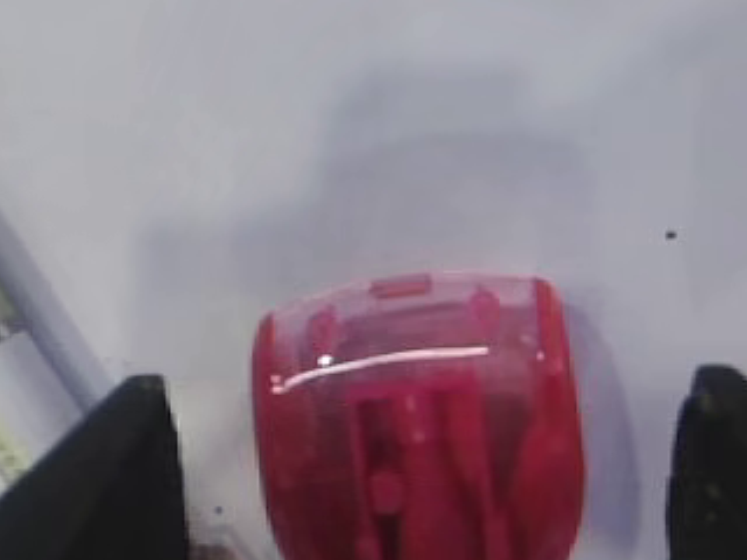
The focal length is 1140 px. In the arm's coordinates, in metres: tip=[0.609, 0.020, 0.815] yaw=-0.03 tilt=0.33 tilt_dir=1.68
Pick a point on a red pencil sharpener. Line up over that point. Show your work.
Red pencil sharpener: at (423, 451)
Spot straight below the gripper: (420, 378)
Offset right in the picture ≈ 0.000 m
Offset up in the picture ≈ -0.009 m
Picture right, in the arm's axes = (cos(yaw), sin(yaw)) = (cos(-0.03), sin(-0.03)) = (1.000, -0.030)
Picture up, in the arm's axes = (-sin(yaw), cos(yaw)) = (0.030, 1.000)
Move = offset right * picture right + offset up * picture up = 0.000 * (1.000, -0.030) + (-0.009) * (0.030, 1.000) = (0.000, -0.009) m
Target = tip + move = (0.609, 0.020) + (0.000, -0.009) = (0.609, 0.011) m
Distance to move = sqrt(0.000^2 + (-0.009)^2) = 0.009 m
Lined up before moving (within 0.02 m)? 0.009 < 0.02, so yes
